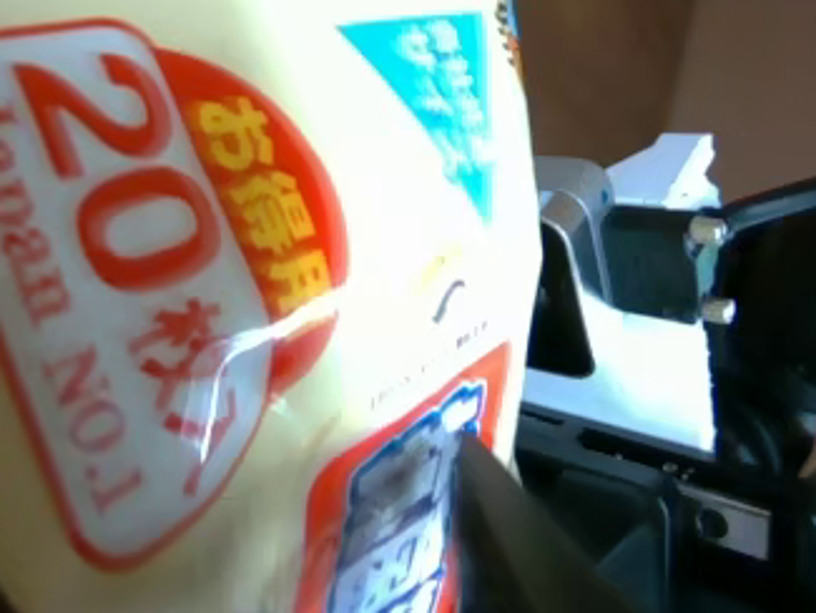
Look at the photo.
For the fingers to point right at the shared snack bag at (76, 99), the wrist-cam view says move up.
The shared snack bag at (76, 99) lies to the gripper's left.
